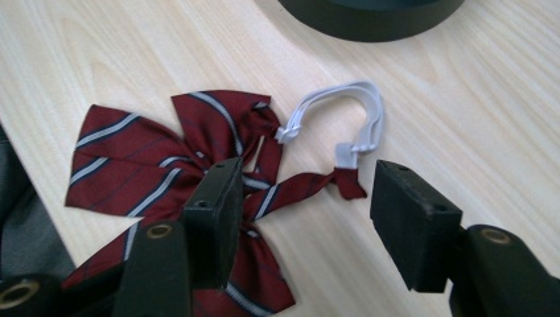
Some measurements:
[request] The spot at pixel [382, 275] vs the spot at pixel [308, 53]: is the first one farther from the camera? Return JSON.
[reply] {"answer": false}
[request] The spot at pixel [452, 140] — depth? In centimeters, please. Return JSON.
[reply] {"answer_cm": 17.0}
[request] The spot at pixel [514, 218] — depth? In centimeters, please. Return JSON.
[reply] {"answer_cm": 16.0}
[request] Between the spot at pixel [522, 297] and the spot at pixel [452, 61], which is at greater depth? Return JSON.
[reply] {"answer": "spot at pixel [452, 61]"}
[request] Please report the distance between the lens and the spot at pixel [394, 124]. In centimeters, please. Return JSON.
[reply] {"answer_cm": 17.3}
